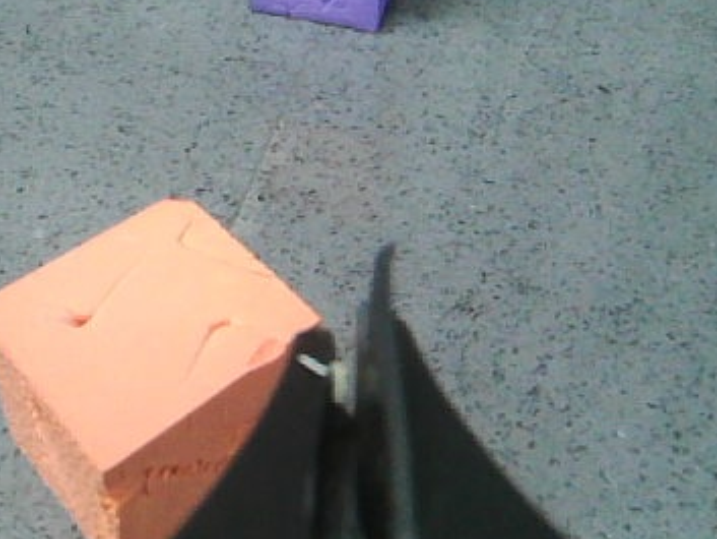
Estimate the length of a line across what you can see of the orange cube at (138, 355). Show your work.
Real span ≈ 7.9 cm
Edges: (33, 461), (246, 248)
Span in pixels = √((246 − 33)² + (461 − 248)²) = 301 px
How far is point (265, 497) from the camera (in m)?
0.08
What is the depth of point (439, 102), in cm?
40.4
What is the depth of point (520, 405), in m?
0.30
